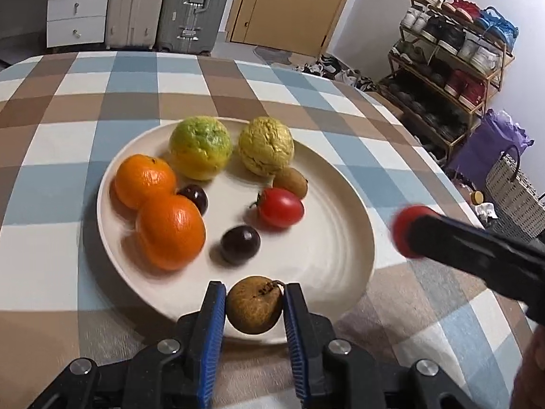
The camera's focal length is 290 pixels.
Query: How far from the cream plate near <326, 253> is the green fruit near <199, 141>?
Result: ~14.0 cm
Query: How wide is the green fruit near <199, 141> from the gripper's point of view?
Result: ~5.2 cm
